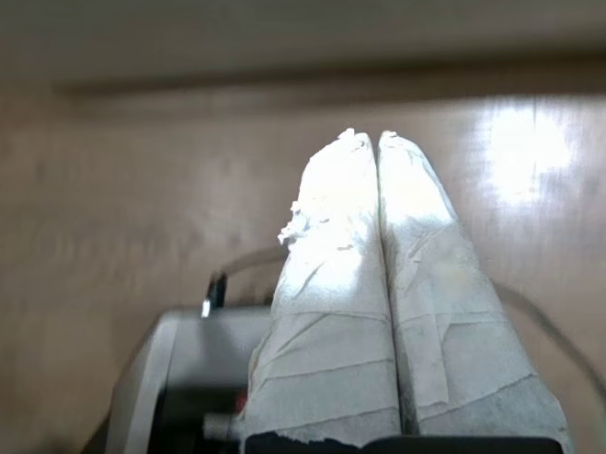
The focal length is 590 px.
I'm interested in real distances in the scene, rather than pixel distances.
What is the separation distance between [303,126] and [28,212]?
0.607 metres

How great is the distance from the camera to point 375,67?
998 mm

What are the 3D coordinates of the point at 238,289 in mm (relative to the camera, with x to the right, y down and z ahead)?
(-114, 110, 1067)

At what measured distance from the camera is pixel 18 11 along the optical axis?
688 mm

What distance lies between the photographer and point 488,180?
36.99 inches

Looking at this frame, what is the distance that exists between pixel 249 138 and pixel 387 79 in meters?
0.267

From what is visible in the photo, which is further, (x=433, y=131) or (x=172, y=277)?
(x=172, y=277)

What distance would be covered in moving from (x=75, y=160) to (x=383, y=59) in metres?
0.658

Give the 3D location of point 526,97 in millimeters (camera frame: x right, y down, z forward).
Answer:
(353, -205, 920)

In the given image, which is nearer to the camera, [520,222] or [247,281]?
[520,222]

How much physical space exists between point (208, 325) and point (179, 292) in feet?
1.039

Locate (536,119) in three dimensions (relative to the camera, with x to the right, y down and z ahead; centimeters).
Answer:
(36.6, -17.0, 91.5)

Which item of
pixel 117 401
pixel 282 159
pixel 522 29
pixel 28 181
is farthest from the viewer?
pixel 28 181

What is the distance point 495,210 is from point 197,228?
20.74 inches

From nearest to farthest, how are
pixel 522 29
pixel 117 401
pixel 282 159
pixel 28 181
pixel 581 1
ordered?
pixel 581 1, pixel 522 29, pixel 117 401, pixel 282 159, pixel 28 181

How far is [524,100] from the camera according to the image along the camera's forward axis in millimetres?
921

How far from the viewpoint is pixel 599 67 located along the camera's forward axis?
0.885 metres

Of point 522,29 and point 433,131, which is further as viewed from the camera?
point 433,131

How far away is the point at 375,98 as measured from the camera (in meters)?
0.999

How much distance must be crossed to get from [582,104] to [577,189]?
13.3 cm

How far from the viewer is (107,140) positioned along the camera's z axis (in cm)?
116.6

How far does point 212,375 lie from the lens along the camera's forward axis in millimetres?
813

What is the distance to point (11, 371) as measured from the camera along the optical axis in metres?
1.232
